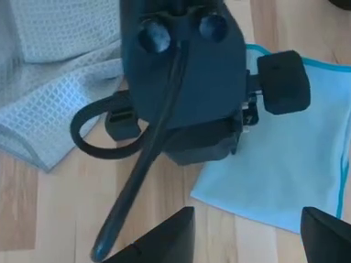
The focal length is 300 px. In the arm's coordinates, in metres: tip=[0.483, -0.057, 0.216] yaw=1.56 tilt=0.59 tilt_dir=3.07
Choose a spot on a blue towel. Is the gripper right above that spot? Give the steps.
Blue towel: at (292, 165)
Spot straight below the gripper: (221, 229)
Gap right in the picture ≈ 0.081 m
Gap up in the picture ≈ 0.073 m
Picture right, in the arm's axes = (cos(yaw), sin(yaw)) = (cos(1.56), sin(1.56)) = (0.011, 1.000)
Picture up, in the arm's axes = (-sin(yaw), cos(yaw)) = (-1.000, 0.011)
Move = gap right × picture right + gap up × picture up = 0.081 × (0.011, 1.000) + 0.073 × (-1.000, 0.011) = (-0.072, 0.082) m
Target = tip + move = (0.483, -0.057) + (-0.072, 0.082) = (0.411, 0.025) m
Length of the move = √((-0.072)² + 0.082²) = 0.109 m
Lined up (within 0.02 m)? 0.109 ≥ 0.02, so no
